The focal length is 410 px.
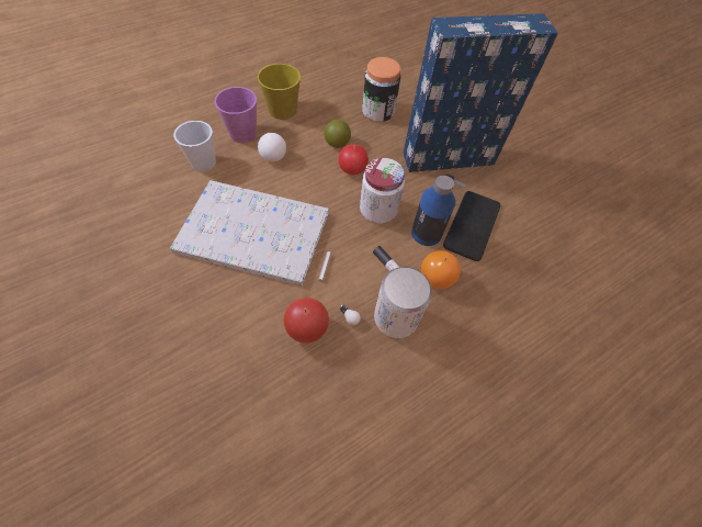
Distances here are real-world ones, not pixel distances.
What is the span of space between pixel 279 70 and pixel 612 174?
753 mm

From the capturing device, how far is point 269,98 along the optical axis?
86.0cm

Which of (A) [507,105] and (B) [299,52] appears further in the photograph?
(B) [299,52]

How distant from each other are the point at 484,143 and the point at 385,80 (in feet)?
0.777

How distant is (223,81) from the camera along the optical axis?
0.969 metres

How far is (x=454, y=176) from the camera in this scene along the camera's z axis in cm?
84.9

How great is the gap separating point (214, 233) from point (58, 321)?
276 millimetres

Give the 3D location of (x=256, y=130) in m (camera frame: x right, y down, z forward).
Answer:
(-0.202, -0.283, 0.866)

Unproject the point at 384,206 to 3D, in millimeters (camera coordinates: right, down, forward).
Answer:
(60, -101, 728)

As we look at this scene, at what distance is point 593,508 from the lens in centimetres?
54.9

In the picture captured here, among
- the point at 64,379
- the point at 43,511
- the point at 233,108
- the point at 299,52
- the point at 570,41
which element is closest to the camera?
the point at 43,511

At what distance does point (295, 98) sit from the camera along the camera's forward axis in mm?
877

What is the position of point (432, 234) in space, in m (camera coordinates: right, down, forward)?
(0.145, -0.052, 0.723)

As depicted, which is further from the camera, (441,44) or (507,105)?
(507,105)

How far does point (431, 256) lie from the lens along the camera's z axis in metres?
0.682

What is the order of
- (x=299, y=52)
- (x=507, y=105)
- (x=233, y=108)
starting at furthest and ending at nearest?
1. (x=299, y=52)
2. (x=233, y=108)
3. (x=507, y=105)

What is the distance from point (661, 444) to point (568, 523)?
0.634 feet

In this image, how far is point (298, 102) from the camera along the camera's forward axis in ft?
3.096

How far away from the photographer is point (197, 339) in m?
0.643

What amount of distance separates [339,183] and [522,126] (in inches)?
18.13

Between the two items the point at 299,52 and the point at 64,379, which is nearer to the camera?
the point at 64,379

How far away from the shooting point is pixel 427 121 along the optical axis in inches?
29.02

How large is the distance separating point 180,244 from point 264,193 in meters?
0.180
